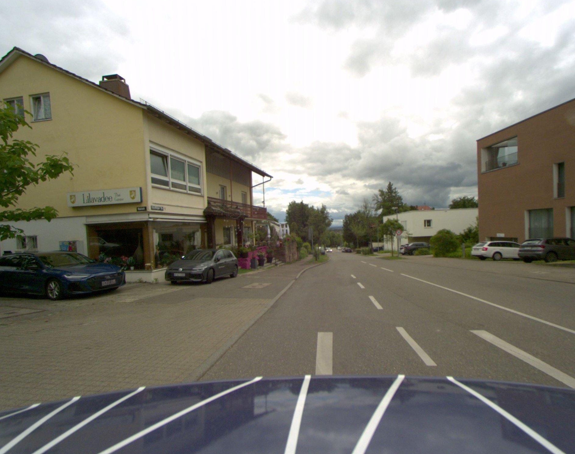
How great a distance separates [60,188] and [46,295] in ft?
19.8

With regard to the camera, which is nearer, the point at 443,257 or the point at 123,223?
the point at 123,223

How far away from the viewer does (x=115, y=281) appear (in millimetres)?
9334

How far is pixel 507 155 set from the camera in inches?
910

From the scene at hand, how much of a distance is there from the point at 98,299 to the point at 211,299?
12.4ft

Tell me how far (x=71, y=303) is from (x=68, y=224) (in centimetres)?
541

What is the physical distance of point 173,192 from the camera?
13426 mm

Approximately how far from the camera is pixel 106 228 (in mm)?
12529

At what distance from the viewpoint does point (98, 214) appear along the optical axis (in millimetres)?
12226

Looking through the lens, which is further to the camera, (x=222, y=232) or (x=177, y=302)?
(x=222, y=232)

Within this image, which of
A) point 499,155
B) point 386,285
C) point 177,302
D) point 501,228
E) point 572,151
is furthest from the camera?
point 499,155

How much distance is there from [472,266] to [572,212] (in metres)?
9.03

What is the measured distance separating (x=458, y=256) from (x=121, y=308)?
1111 inches

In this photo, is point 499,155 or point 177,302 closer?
point 177,302

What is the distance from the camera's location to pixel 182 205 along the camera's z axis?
13950mm

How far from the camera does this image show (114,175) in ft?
39.3

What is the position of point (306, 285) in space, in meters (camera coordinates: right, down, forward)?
(0.85, 2.49, 11.59)

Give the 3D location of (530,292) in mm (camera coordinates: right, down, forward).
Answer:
(7536, 2029, 7903)

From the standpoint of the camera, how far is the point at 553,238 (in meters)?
19.4

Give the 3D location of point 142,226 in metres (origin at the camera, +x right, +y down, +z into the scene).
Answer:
(-5.87, 0.00, 11.82)

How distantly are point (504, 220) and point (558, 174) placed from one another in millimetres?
5581

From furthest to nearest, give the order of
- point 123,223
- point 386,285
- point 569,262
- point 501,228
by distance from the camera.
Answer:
point 501,228 → point 569,262 → point 123,223 → point 386,285

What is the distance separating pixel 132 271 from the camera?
12.1m
